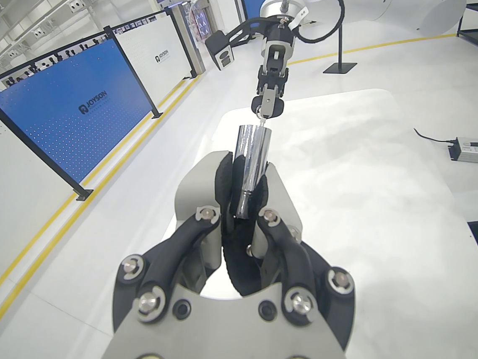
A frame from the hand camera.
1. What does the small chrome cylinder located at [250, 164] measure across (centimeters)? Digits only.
1.7
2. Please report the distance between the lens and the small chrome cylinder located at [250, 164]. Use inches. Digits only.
4.3
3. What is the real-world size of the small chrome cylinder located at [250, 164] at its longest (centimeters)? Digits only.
5.2
